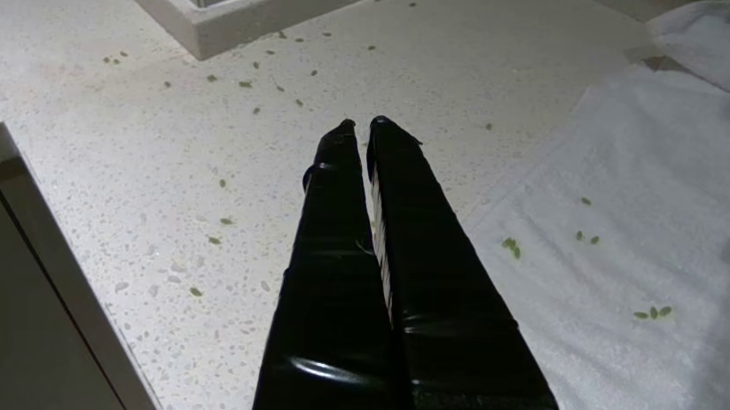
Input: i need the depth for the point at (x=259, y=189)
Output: ~16.5 inches
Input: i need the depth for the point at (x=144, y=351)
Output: ~13.1 inches
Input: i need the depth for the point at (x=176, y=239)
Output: ~15.2 inches
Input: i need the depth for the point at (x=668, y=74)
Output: ~20.6 inches
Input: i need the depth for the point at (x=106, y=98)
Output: ~18.9 inches
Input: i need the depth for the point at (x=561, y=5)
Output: ~24.6 inches
